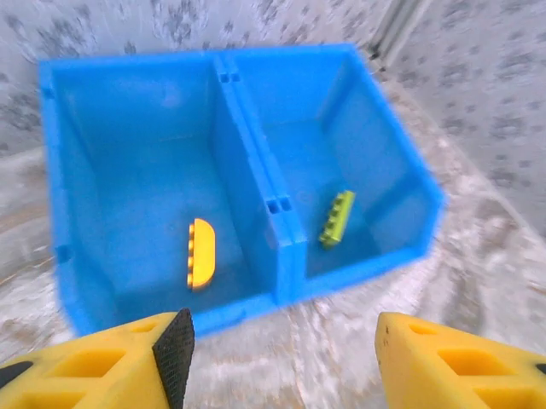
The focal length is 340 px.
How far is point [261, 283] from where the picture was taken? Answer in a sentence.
I'd say 12.0 inches.
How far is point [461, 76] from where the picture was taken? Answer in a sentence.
I'd say 20.5 inches.
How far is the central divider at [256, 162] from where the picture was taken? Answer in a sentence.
I'd say 10.6 inches.
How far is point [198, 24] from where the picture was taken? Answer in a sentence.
I'd say 14.2 inches.
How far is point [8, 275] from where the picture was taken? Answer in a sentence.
I'd say 11.5 inches.
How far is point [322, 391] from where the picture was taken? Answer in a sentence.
I'd say 12.1 inches.
